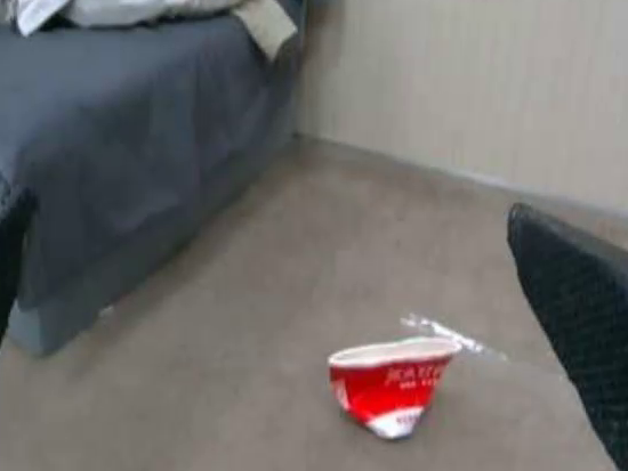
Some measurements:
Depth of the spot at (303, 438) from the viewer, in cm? about 68.1 cm
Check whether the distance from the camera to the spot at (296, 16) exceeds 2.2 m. no
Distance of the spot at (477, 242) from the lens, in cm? about 103.1 cm
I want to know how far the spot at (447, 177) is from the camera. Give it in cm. about 120.8 cm
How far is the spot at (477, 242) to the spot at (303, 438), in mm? about 490 mm
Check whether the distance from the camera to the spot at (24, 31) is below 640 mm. no
